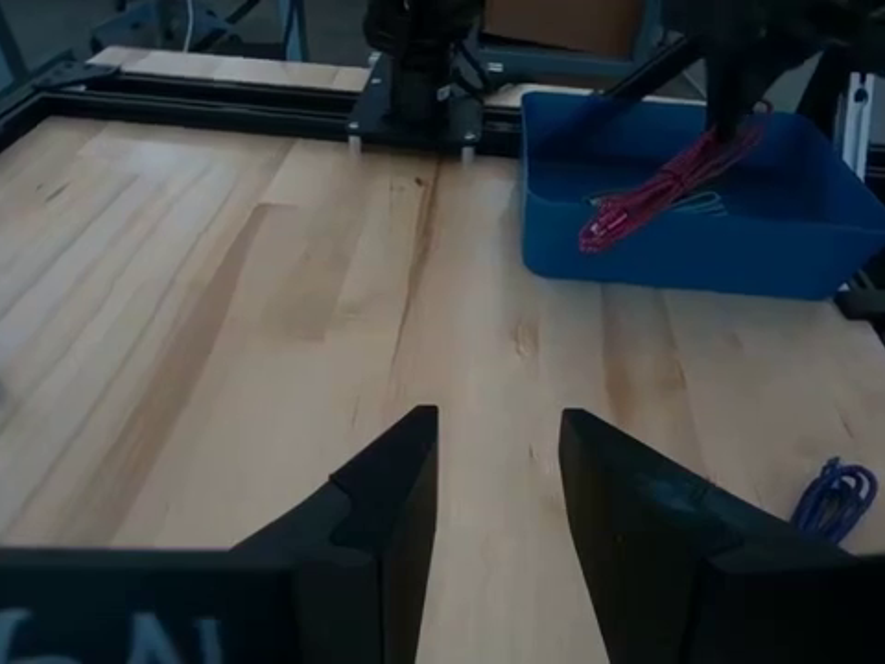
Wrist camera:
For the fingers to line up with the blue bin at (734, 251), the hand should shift 7.2 inches to the right.
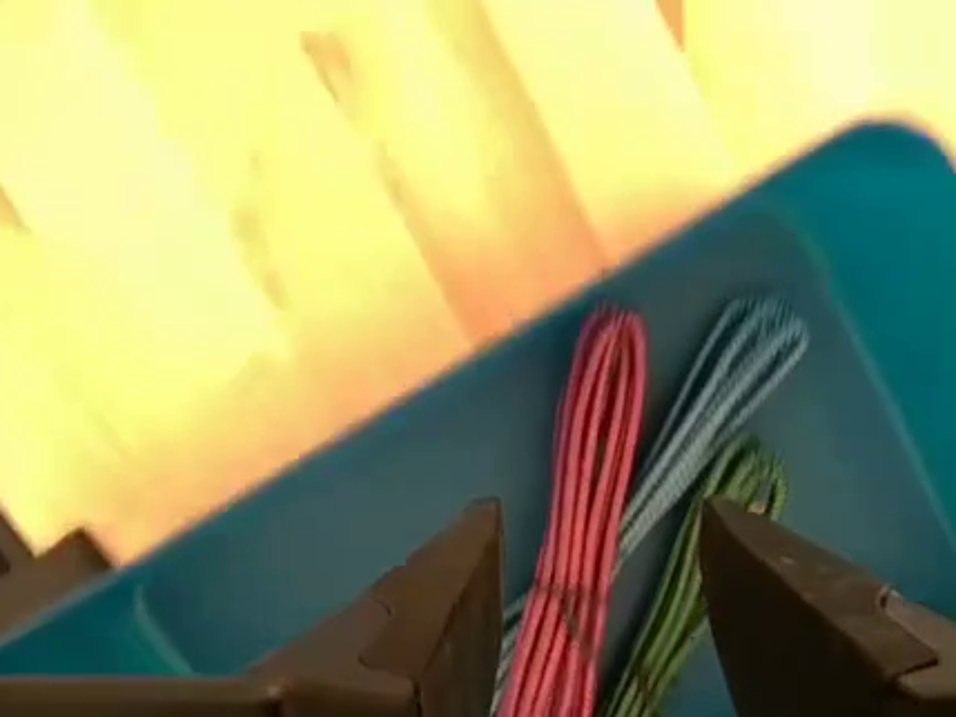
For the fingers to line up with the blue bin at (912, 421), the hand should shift 4.1 inches to the right.
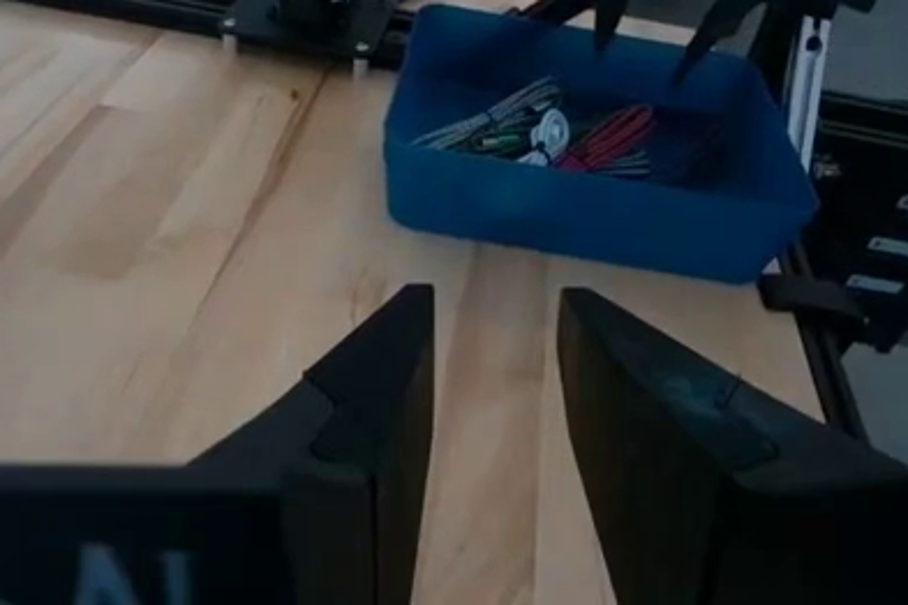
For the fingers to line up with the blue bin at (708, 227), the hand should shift 5.8 inches to the right.
